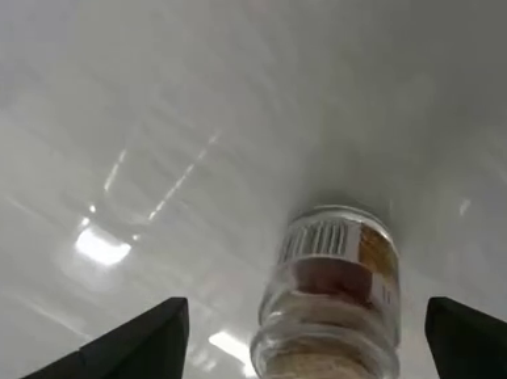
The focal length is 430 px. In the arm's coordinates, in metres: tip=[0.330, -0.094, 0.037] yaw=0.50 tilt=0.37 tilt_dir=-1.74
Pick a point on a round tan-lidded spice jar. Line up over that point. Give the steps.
Round tan-lidded spice jar: pixel (326, 315)
Spot straight below the gripper: (309, 314)
Gap right in the image ≈ 0.005 m
Gap up in the image ≈ 0.003 m
Image right, in the arm's axes = (cos(yaw), sin(yaw)) = (cos(0.50), sin(0.50)) = (0.878, 0.479)
Image up, in the arm's axes = (-sin(yaw), cos(yaw)) = (-0.479, 0.878)
Move = gap right · image right + gap up · image up = 0.005 · (0.878, 0.479) + 0.003 · (-0.479, 0.878) = (0.003, 0.005) m
Target = tip + move = (0.330, -0.094) + (0.003, 0.005) = (0.333, -0.089) m
Length of the move = √(0.003² + 0.005²) = 0.006 m
Lined up before the move (within 0.02 m)? 0.006 < 0.02, so yes
